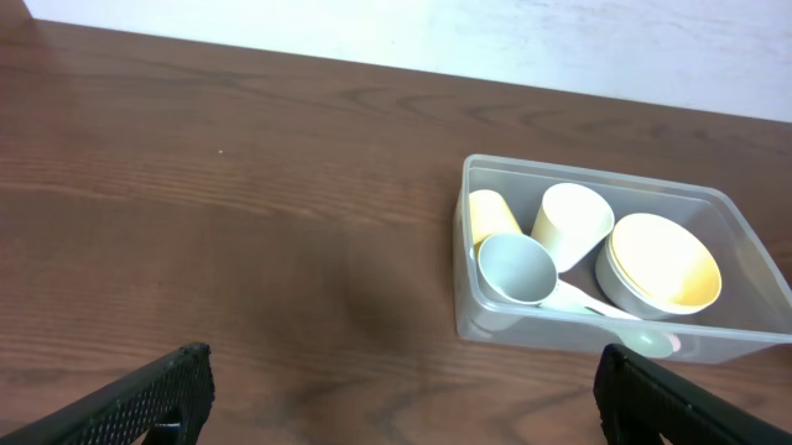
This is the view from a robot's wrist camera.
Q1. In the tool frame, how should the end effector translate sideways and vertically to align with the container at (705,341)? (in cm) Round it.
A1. right: 27 cm, then down: 18 cm

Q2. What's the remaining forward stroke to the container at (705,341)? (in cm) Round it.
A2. 20 cm

